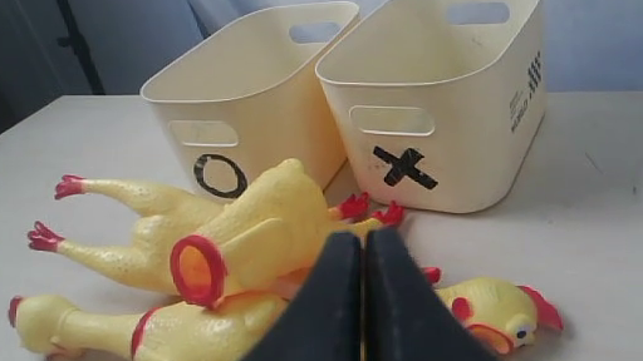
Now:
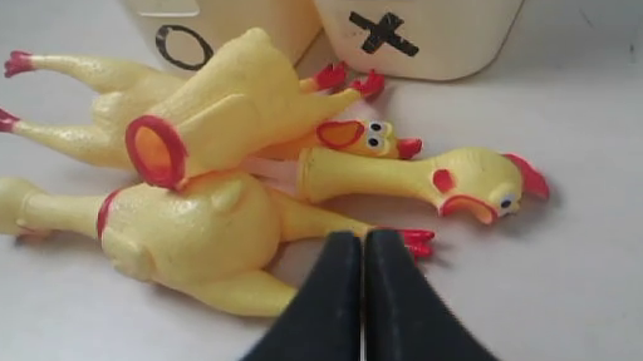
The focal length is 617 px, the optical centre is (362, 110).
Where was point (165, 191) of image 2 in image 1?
[201, 309]
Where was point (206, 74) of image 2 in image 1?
[247, 199]
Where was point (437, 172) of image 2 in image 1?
[456, 300]
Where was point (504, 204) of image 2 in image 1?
[520, 335]
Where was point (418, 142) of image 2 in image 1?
[437, 271]
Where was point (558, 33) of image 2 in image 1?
[566, 171]
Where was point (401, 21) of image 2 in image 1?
[421, 156]
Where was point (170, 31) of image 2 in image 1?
[208, 160]
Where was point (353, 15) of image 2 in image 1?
[377, 150]
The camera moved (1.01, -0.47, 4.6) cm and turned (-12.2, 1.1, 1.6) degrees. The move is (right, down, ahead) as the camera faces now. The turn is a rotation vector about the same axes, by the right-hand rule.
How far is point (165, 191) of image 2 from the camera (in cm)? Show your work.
In image 1: (201, 309)
Lens distortion: small
Without the rotation = (201, 309) rotated by (12.2, -1.1, -1.6) degrees = (199, 176)
Shift in x = 199 - 165 = 34 px
Pixels from centre = 199 - 362 = -163 px
Depth = (focal length * move right - pixels from centre * move ahead) / shift = (617 * 1.01 - (-163) * 4.6) / 34 = (623.17 - (-749.8)) / 34 = 1372.97 / 34 = 40.4 cm
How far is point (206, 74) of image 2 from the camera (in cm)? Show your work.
In image 1: (247, 199)
Lens distortion: small
Without the rotation = (247, 199) rotated by (12.2, -1.1, -1.6) degrees = (236, 70)
Shift in x = 236 - 206 = 30 px
Pixels from centre = 236 - 362 = -126 px
Depth = (focal length * move right - pixels from centre * move ahead) / shift = (617 * 1.01 - (-126) * 4.6) / 30 = (623.17 - (-579.6)) / 30 = 1202.77 / 30 = 40.1 cm
